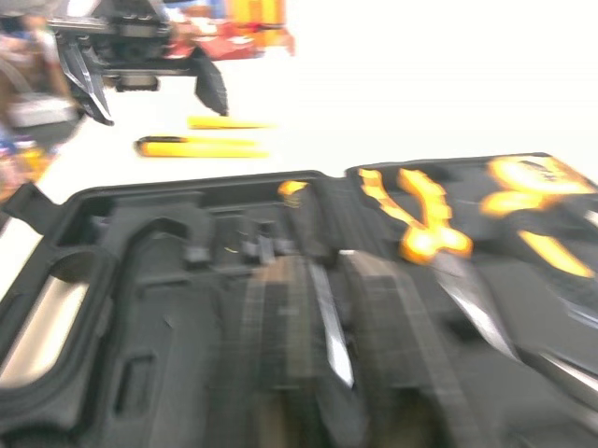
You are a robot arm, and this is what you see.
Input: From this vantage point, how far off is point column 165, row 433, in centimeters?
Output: About 13.7 centimeters.
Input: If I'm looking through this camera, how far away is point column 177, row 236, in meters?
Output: About 0.246 meters.
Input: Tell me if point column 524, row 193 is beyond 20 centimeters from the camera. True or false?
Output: True.
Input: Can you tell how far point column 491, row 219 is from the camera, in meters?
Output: About 0.236 meters.
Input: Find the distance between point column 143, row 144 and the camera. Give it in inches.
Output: About 14.3 inches.
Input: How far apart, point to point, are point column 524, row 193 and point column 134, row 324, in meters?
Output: About 0.259 meters.
